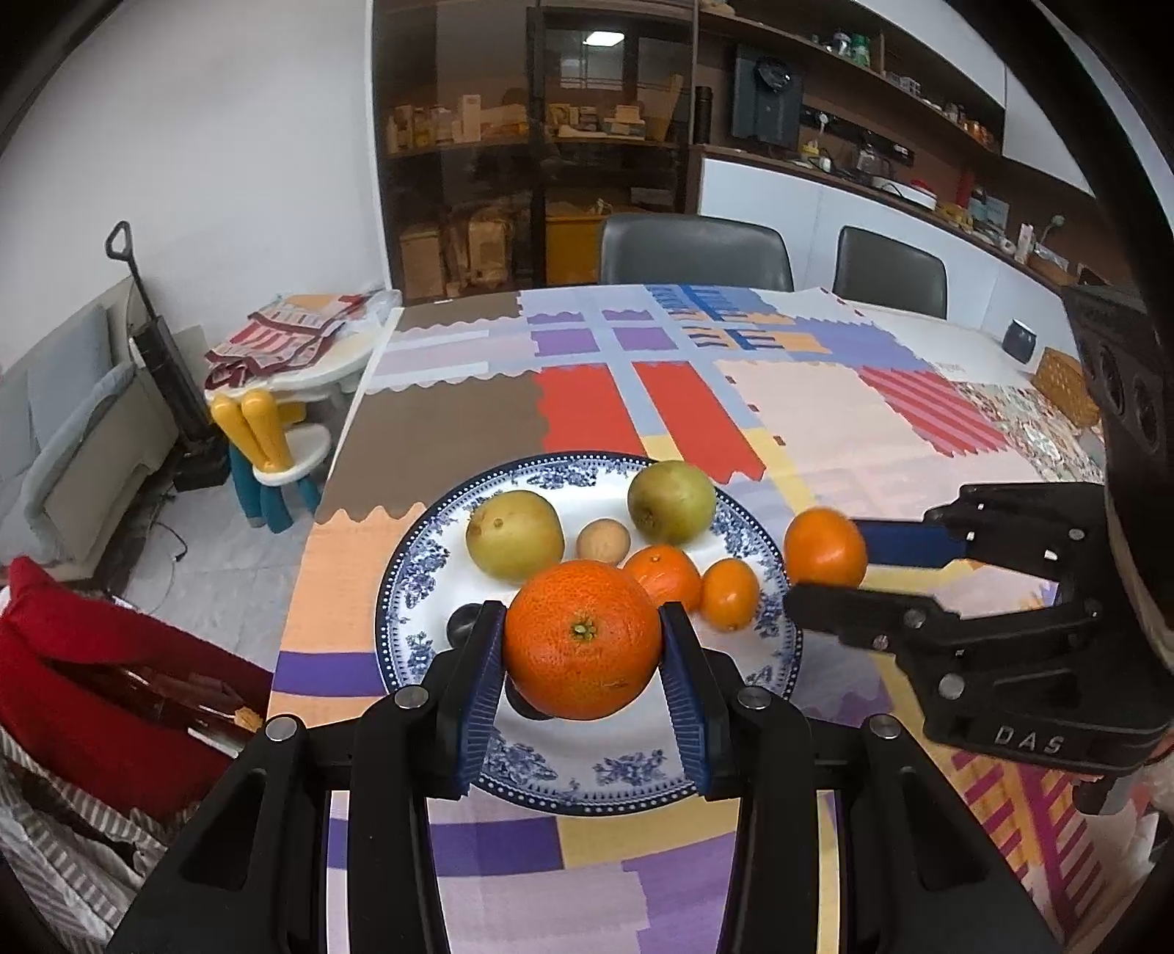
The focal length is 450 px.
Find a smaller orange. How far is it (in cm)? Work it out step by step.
Location: (662, 568)
Edge pixels: (643, 548), (696, 607)
Span in pixels = sqrt((696 - 643)**2 + (607 - 548)**2) = 79 px
Physical span ~ 3.8 cm
Depth = focal length * physical span / span in pixels = 450 * 3.8 / 79 = 21.6 cm
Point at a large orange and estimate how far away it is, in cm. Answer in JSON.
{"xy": [580, 650], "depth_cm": 9.5}
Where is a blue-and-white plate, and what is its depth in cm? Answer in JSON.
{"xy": [617, 763], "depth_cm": 16.2}
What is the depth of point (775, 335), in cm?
50.8
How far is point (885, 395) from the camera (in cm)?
41.8
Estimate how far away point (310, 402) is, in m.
1.15
